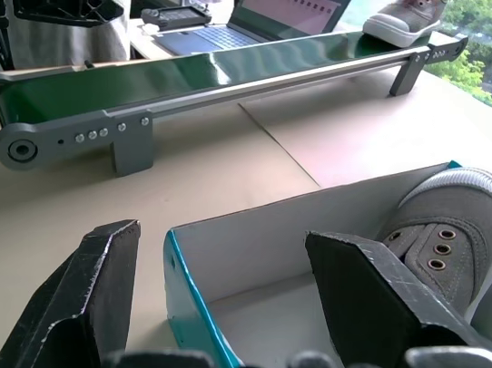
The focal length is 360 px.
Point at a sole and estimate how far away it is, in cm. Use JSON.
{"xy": [378, 29], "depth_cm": 50.2}
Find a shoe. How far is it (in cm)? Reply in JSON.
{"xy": [405, 20], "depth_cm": 49.3}
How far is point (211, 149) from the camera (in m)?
0.41
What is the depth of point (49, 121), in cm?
29.4
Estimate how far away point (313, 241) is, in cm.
10.3
